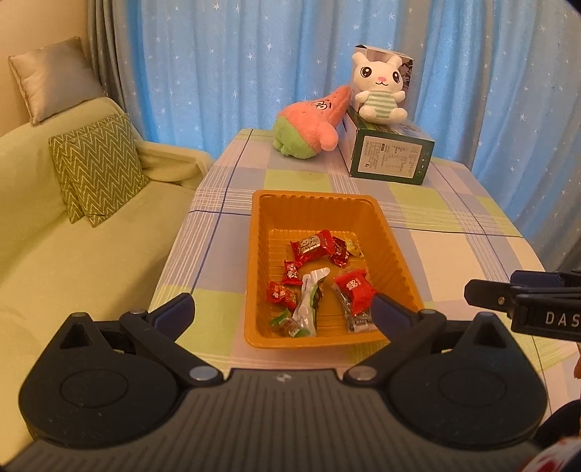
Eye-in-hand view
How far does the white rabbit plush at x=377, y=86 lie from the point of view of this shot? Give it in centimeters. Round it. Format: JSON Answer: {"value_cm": 53}
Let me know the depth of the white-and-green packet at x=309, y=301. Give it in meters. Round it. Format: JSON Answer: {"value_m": 0.33}
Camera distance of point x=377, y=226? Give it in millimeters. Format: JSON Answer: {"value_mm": 420}
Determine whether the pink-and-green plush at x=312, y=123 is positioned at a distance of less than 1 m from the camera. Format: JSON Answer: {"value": true}
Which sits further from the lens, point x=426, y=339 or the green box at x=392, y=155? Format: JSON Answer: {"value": "green box at x=392, y=155"}
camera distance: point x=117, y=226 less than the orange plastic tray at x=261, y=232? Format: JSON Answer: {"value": false}
